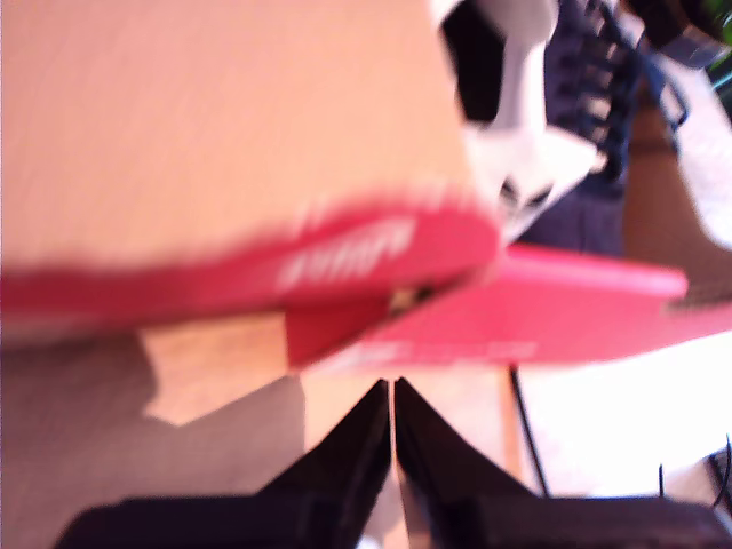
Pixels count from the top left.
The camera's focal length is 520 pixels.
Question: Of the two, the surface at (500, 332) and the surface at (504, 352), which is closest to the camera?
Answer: The surface at (500, 332)

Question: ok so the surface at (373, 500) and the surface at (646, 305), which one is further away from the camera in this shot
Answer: The surface at (646, 305)

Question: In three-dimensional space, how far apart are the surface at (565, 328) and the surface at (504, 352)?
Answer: 4 cm

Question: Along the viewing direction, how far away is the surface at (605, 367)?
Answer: 33 cm

